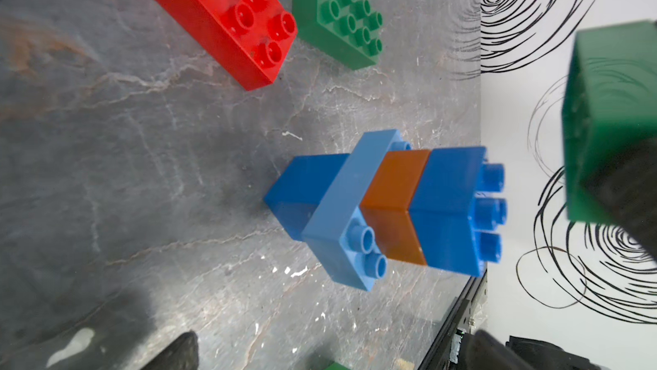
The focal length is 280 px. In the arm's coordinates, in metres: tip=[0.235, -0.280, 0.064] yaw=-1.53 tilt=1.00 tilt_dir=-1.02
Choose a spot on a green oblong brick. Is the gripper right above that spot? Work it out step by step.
Green oblong brick: pixel (634, 115)
Spot straight below the gripper: (233, 298)
Offset right in the image ≈ 0.016 m
Offset up in the image ≈ 0.066 m
Image right, in the arm's axes = (cos(yaw), sin(yaw)) = (cos(-1.53), sin(-1.53)) = (0.041, -0.999)
Image up, in the arm's axes = (-sin(yaw), cos(yaw)) = (0.999, 0.041)
Move = offset right * image right + offset up * image up = 0.016 * (0.041, -0.999) + 0.066 * (0.999, 0.041) = (0.067, -0.013) m
Goal = tip + move = (0.235, -0.280) + (0.067, -0.013) = (0.302, -0.293) m
Length of the move = sqrt(0.067^2 + (-0.013)^2) = 0.068 m
Lined up (within 0.02 m)? 0.068 >= 0.02, so no
